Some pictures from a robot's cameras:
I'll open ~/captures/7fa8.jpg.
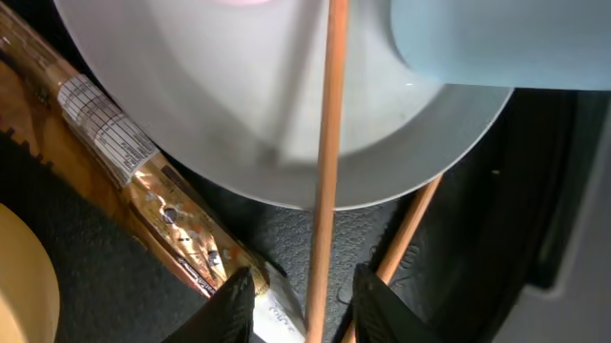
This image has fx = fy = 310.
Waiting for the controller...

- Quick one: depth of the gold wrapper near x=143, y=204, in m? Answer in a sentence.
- It's 0.099 m away.
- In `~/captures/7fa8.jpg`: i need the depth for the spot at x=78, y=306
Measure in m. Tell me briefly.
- 0.123 m from the camera.
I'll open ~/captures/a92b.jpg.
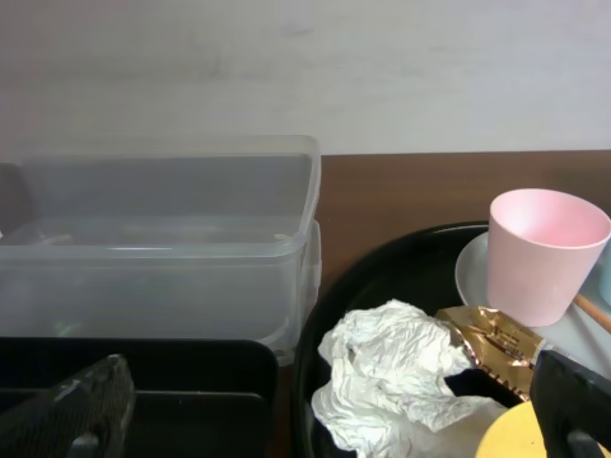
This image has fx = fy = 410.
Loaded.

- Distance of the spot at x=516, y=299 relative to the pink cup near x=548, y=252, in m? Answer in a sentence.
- They're about 0.054 m apart.
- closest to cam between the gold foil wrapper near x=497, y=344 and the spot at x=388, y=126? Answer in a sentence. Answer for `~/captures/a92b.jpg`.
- It looks like the gold foil wrapper near x=497, y=344 is nearer.
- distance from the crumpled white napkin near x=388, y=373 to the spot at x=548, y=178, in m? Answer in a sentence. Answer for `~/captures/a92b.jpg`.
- That's roughly 0.418 m.
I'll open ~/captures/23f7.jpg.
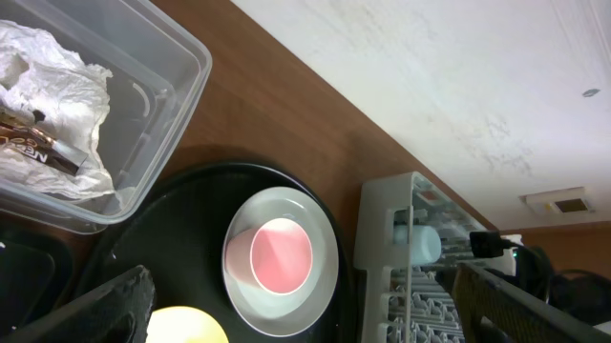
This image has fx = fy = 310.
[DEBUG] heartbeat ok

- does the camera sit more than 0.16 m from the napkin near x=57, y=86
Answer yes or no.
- Yes
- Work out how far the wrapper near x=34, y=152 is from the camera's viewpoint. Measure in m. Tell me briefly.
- Looks like 0.256 m.
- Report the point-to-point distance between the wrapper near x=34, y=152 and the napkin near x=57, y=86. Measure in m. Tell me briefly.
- Looks like 0.058 m.
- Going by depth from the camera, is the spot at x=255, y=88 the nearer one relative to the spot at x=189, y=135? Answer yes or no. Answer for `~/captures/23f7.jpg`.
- No
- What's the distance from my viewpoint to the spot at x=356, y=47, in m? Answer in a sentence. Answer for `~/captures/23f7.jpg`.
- The spot at x=356, y=47 sits about 0.518 m away.
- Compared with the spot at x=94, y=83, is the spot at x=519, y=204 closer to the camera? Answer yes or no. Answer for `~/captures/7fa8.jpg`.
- No
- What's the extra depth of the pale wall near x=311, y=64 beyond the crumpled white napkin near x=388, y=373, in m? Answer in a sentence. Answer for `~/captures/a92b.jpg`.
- It's 0.302 m farther away.
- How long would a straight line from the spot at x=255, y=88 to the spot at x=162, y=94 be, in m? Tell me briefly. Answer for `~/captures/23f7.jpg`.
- Around 0.149 m.
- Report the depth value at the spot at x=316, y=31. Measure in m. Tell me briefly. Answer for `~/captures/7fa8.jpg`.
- Maybe 0.136 m.
